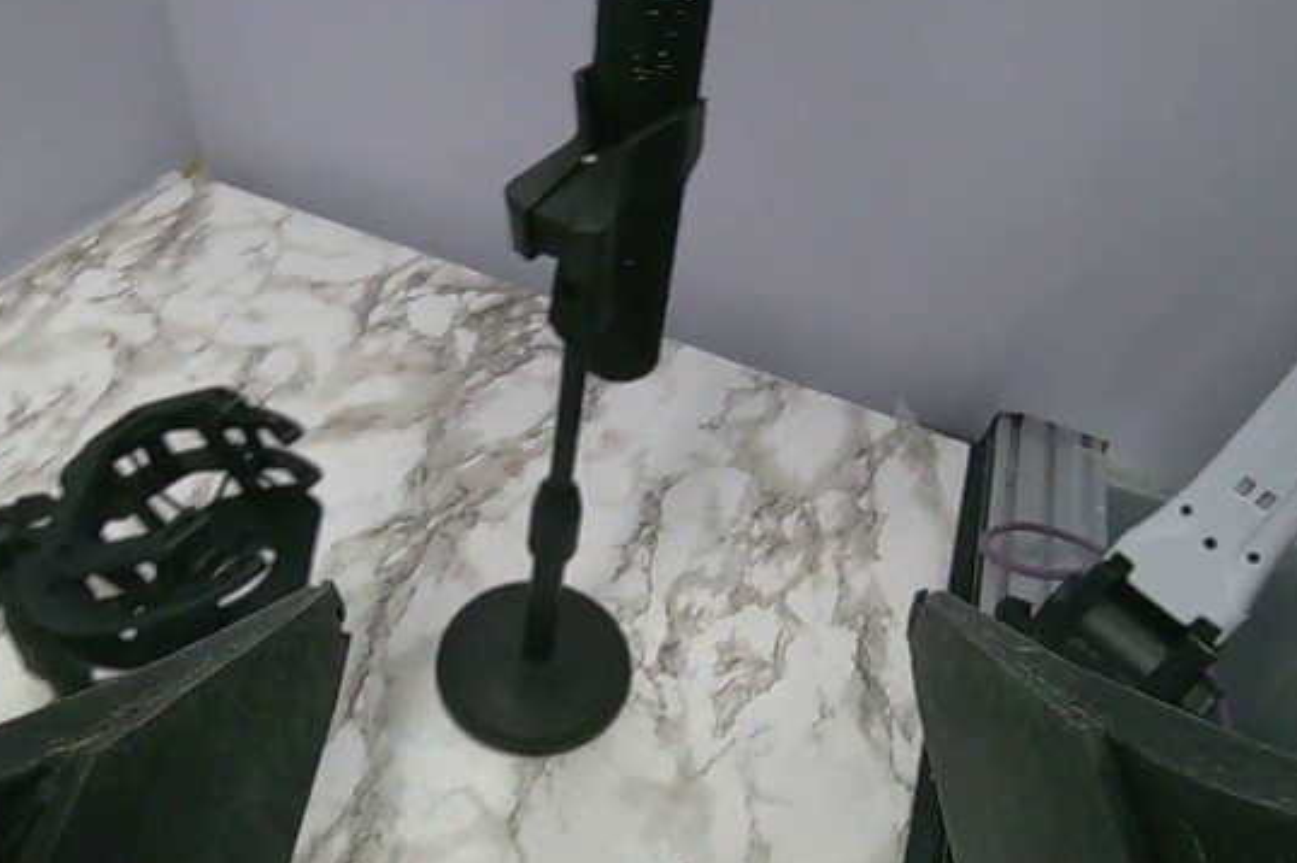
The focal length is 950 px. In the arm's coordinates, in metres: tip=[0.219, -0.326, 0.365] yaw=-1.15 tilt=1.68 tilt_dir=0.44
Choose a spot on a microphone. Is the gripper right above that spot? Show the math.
Microphone: at (637, 126)
Where the gripper would land: below the image
Offset right in the image ≈ -0.001 m
Offset up in the image ≈ 0.224 m
Image right, in the arm's axes = (cos(yaw), sin(yaw)) = (cos(-1.15), sin(-1.15)) = (0.408, -0.913)
Image up, in the arm's axes = (-sin(yaw), cos(yaw)) = (0.913, 0.408)
Move = offset right × image right + offset up × image up = -0.001 × (0.408, -0.913) + 0.224 × (0.913, 0.408) = (0.204, 0.092) m
Goal = tip + move = (0.219, -0.326) + (0.204, 0.092) = (0.423, -0.234) m
Length of the move = √(0.204² + 0.092²) = 0.224 m
Lined up (within 0.02 m)? 0.224 ≥ 0.02, so no
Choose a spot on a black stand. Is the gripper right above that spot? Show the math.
Black stand: at (533, 664)
Where the gripper would land: below the image
Offset right in the image ≈ -0.018 m
Offset up in the image ≈ 0.220 m
Image right, in the arm's axes = (cos(yaw), sin(yaw)) = (cos(-1.15), sin(-1.15)) = (0.408, -0.913)
Image up, in the arm's axes = (-sin(yaw), cos(yaw)) = (0.913, 0.408)
Move = offset right × image right + offset up × image up = -0.018 × (0.408, -0.913) + 0.220 × (0.913, 0.408) = (0.194, 0.106) m
Goal = tip + move = (0.219, -0.326) + (0.194, 0.106) = (0.413, -0.220) m
Length of the move = √(0.194² + 0.106²) = 0.221 m
Lined up (within 0.02 m)? 0.221 ≥ 0.02, so no
